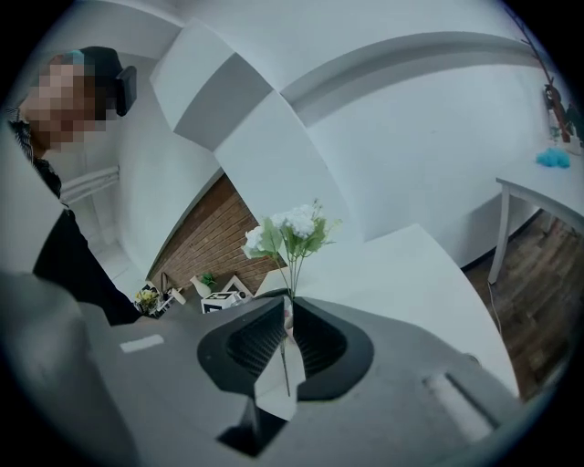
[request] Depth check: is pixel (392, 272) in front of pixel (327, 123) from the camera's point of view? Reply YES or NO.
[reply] YES.
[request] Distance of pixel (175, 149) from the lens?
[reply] 675 mm.
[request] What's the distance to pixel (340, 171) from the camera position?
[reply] 626 mm.
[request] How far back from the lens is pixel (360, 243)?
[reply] 568 mm.
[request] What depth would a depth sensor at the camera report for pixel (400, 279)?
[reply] 332 mm.
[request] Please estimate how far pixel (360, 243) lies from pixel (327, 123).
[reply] 583 mm.
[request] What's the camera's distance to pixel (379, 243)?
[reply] 501 mm.
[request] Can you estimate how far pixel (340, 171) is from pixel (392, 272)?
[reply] 502 mm.
